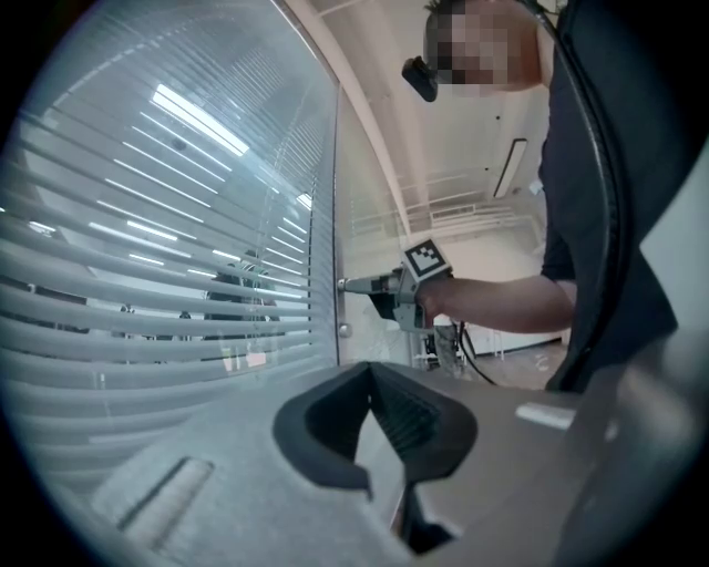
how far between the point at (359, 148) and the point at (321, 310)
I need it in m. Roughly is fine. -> 0.83 meters
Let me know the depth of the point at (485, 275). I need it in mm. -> 2642 millimeters
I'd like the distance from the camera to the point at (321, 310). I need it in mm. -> 311 millimeters
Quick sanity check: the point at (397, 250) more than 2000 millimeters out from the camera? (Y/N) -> N
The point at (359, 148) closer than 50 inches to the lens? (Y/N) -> Y
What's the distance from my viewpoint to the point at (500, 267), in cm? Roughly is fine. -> 255 centimeters
